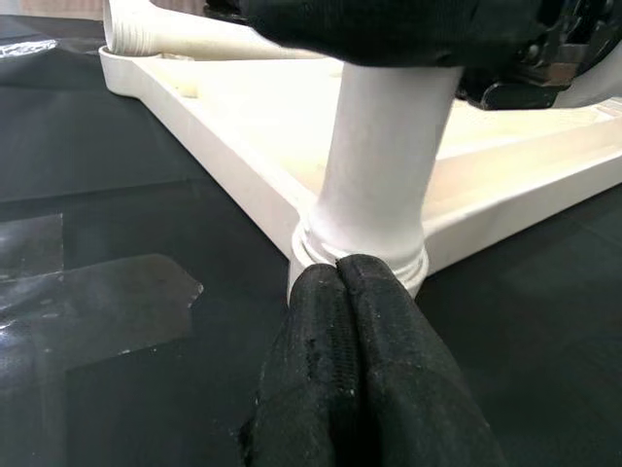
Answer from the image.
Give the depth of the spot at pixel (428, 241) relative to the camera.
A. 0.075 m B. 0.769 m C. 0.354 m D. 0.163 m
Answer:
D
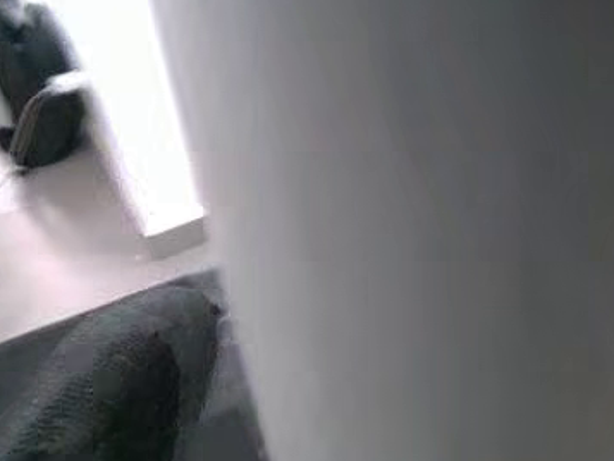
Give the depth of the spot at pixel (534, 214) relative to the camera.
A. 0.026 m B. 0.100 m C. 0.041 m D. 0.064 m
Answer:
C
